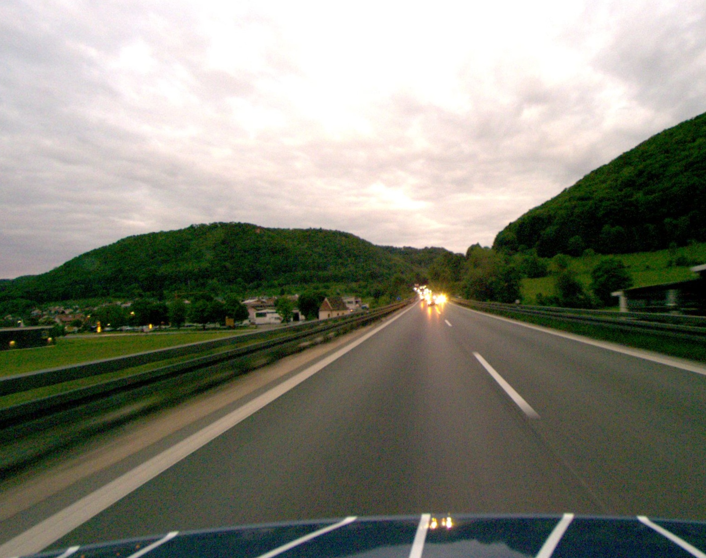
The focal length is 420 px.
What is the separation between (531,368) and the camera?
890 cm

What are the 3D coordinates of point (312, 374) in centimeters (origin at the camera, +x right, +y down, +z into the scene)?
(-85, 223, 1009)

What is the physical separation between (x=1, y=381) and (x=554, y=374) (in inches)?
2004

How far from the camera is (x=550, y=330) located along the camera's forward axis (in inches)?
727

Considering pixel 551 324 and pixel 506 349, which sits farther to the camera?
pixel 551 324

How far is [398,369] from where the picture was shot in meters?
9.86

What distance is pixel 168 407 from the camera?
24.3ft

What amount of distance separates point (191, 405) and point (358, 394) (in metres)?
2.86

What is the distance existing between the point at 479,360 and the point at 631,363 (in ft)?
12.0

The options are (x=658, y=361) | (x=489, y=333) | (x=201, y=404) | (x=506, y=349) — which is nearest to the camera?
(x=201, y=404)

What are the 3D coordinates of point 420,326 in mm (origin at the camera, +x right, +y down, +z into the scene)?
(4129, 2790, 24519)

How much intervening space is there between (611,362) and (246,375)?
878 cm

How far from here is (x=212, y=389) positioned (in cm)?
876

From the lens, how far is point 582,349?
37.6 feet

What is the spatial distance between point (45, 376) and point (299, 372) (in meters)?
44.6

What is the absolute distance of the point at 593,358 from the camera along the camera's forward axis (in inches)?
385

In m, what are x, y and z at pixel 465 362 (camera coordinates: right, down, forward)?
(2.96, 2.16, 10.49)

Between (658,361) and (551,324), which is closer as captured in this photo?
(658,361)

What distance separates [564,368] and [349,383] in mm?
4817

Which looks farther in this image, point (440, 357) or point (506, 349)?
point (506, 349)

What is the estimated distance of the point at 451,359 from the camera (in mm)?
11078

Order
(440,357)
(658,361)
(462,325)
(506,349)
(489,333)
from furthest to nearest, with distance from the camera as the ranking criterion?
(462,325) → (489,333) → (506,349) → (440,357) → (658,361)

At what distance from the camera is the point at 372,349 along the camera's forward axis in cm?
1444
